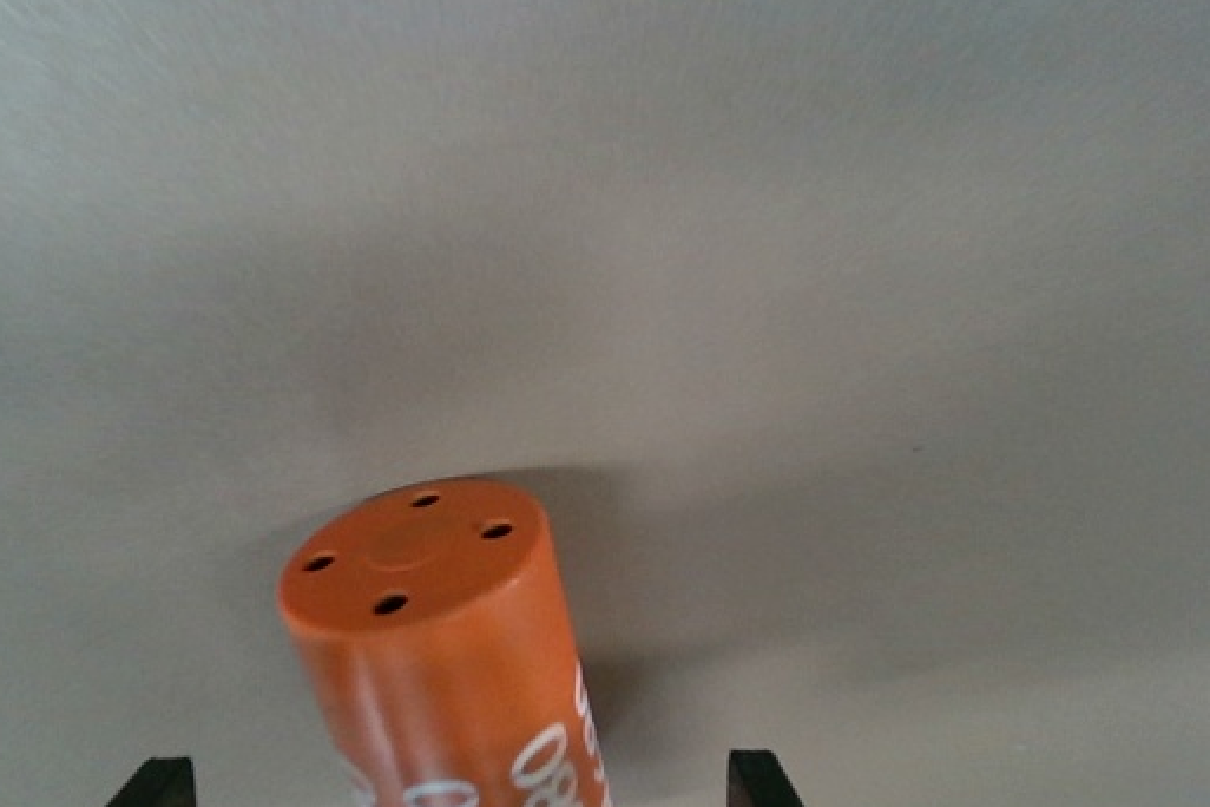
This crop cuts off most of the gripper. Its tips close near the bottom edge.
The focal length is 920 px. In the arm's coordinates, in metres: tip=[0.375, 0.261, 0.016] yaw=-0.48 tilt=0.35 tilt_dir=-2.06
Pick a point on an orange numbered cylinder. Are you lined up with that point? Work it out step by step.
Orange numbered cylinder: pixel (425, 609)
Spot straight below the gripper: (466, 776)
Error right in the image ≈ -0.004 m
Error up in the image ≈ 0.046 m
Image right, in the arm's axes = (cos(yaw), sin(yaw)) = (cos(-0.48), sin(-0.48)) = (0.887, -0.462)
Image up, in the arm's axes = (-sin(yaw), cos(yaw)) = (0.462, 0.887)
Move = error right * image right + error up * image up = -0.004 * (0.887, -0.462) + 0.046 * (0.462, 0.887) = (0.018, 0.043) m
Target = tip + move = (0.375, 0.261) + (0.018, 0.043) = (0.393, 0.304) m
Distance to move = sqrt(0.018^2 + 0.043^2) = 0.047 m
Lined up (within 0.02 m)? 0.047 >= 0.02, so no
